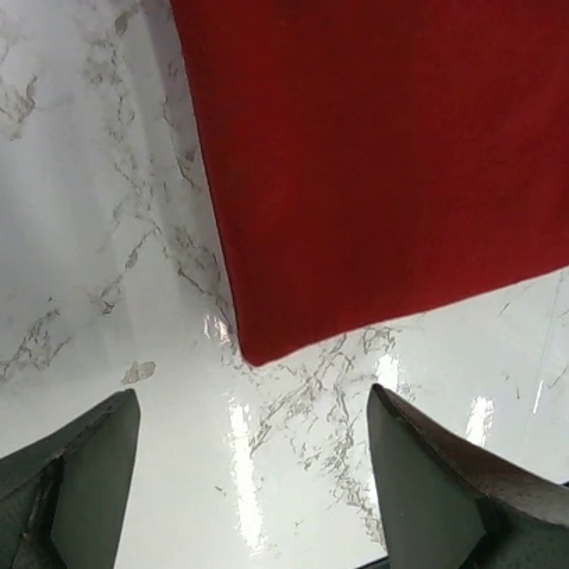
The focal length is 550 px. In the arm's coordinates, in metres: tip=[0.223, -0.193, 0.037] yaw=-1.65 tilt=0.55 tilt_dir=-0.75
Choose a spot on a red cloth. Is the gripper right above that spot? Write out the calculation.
Red cloth: at (413, 155)
Where the gripper would land: (217, 356)
Gap right in the picture ≈ 0.051 m
Gap up in the picture ≈ 0.061 m
Picture right, in the arm's axes = (cos(yaw), sin(yaw)) = (cos(-1.65), sin(-1.65)) = (-0.079, -0.997)
Picture up, in the arm's axes = (-sin(yaw), cos(yaw)) = (0.997, -0.079)
Move = gap right · picture right + gap up · picture up = 0.051 · (-0.079, -0.997) + 0.061 · (0.997, -0.079) = (0.057, -0.056) m
New position = tip + move = (0.223, -0.193) + (0.057, -0.056) = (0.280, -0.249) m
Length of the move = √(0.057² + (-0.056)²) = 0.080 m
Lined up (within 0.02 m)? 0.080 ≥ 0.02, so no
